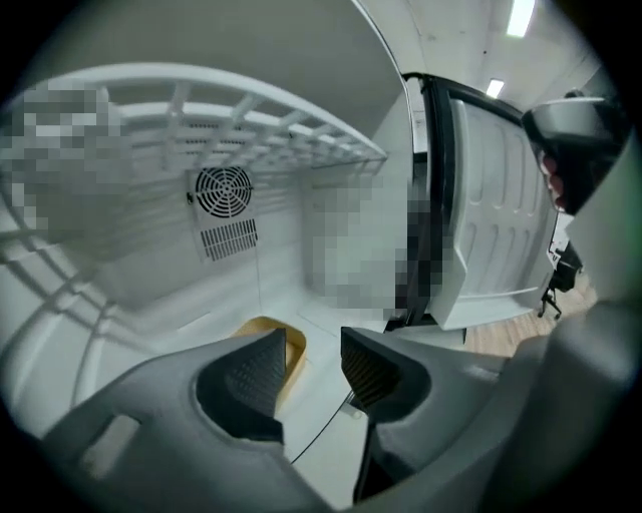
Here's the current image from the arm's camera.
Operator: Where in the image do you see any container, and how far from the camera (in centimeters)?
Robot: (295, 353), 20.9 cm
